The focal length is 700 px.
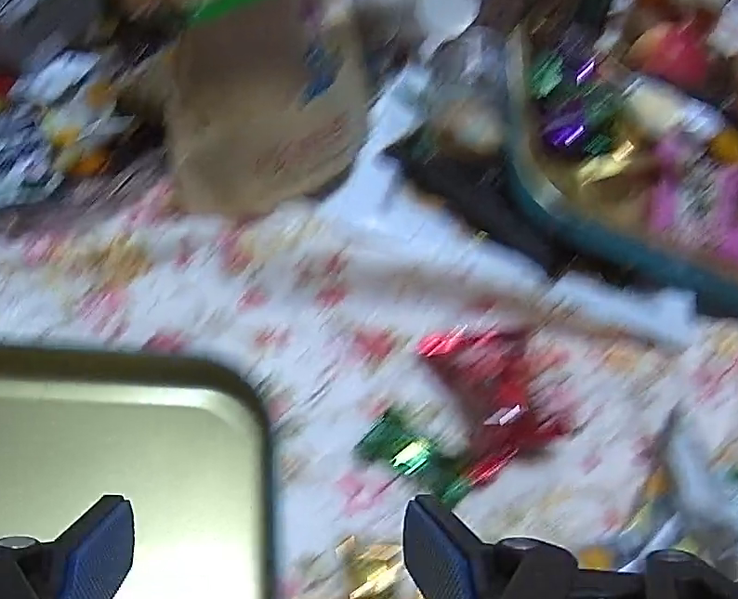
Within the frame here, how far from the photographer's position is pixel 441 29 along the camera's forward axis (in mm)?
480

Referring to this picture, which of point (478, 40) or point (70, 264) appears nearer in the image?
point (70, 264)

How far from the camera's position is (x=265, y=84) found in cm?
37.2

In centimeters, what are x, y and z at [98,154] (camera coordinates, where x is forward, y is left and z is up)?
(39.5, 16.2, 9.1)

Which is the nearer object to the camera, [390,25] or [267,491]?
[267,491]

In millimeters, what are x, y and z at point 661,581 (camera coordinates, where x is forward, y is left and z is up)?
(85, -42, -38)

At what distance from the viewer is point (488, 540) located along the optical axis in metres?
0.318

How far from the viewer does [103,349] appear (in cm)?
31.1

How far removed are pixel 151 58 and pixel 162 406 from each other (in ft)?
0.869

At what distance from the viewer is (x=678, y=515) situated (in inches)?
12.54

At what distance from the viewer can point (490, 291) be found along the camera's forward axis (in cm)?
38.8

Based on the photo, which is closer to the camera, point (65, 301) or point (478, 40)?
point (65, 301)

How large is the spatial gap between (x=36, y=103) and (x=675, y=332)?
1.401ft

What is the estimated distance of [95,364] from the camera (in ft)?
1.035

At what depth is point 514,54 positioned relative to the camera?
45.8 cm

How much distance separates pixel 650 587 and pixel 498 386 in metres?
0.253

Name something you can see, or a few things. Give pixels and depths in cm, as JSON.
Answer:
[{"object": "gold-wrapped sweet", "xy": [375, 589], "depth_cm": 29.0}]
